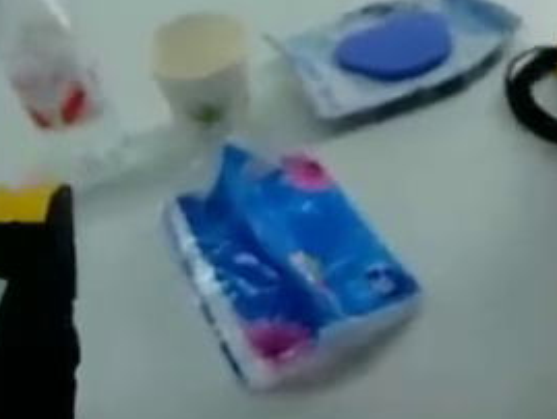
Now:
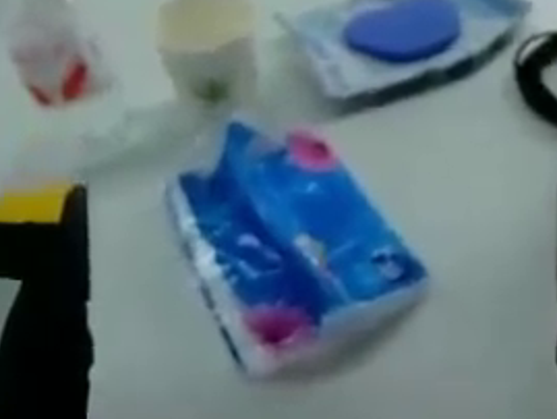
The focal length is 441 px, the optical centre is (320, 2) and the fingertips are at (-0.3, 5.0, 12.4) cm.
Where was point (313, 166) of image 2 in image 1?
[308, 186]
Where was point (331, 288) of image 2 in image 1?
[326, 303]
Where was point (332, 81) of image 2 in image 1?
[324, 102]
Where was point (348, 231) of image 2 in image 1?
[342, 248]
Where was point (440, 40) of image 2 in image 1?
[430, 58]
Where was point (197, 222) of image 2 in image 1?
[197, 242]
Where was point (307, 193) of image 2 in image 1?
[302, 212]
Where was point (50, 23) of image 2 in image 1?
[48, 51]
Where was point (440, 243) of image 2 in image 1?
[432, 259]
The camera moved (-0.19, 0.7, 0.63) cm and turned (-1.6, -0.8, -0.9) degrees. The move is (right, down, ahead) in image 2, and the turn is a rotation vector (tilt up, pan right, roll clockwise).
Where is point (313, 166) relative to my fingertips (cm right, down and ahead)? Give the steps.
Same point in image 1: (308, 186)
Lens distortion: too large to triangulate
Estimated depth ≈ 25.4 cm
Right of the camera ≈ -0.4 cm
Down from the camera ≈ 9.9 cm
Offset = (right, down, depth) - fingertips = (-0.4, 9.9, 25.4) - (-0.3, 5.0, 12.4) = (-0.1, 4.9, 13.0) cm
Between the fingers? no
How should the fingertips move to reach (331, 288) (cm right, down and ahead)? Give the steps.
Same point in image 1: (326, 303)
Lens distortion: too large to triangulate
Estimated depth ≈ 17.0 cm
Right of the camera ≈ 0.5 cm
Down from the camera ≈ 13.0 cm
Offset = (right, down, depth) - fingertips = (0.5, 13.0, 17.0) - (-0.3, 5.0, 12.4) = (0.8, 8.0, 4.6) cm
Between the fingers? no
